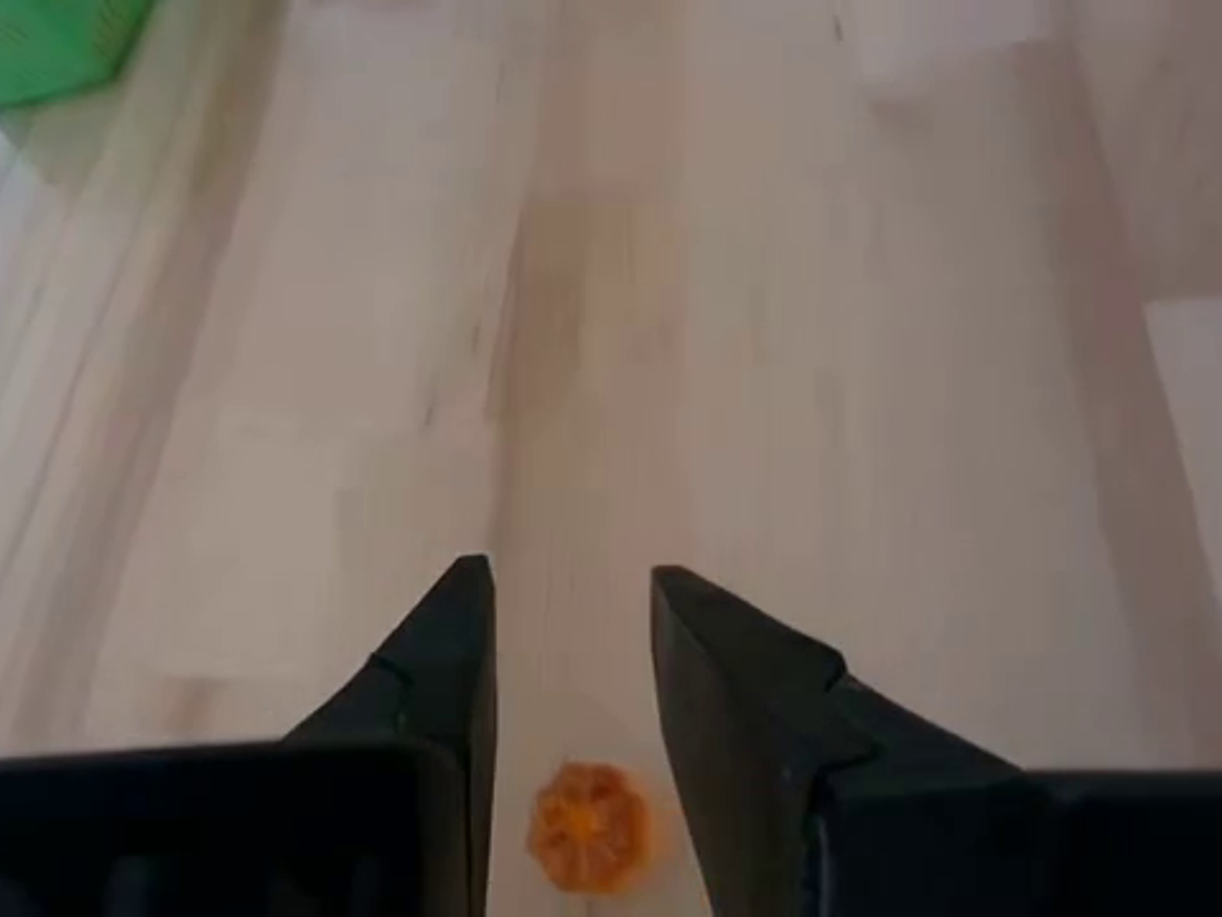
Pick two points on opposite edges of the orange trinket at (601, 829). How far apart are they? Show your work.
Actual span ≈ 2.2 cm
Opposite edges: (533, 821), (647, 836)
Apparent span = √((647 - 533)² + (836 - 821)²) = 115 px
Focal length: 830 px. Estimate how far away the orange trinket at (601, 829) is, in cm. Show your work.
Distance from the camera = focal length × actual span / apparent span = 830 × 2.2 / 115 = 15.9 cm
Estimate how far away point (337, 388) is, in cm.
23.3
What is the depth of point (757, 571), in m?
0.168
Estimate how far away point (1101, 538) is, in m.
0.148
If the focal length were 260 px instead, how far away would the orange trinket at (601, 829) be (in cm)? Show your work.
Distance from the camera = focal length × actual span / apparent span = 260 × 2.2 / 115 = 5.0 cm
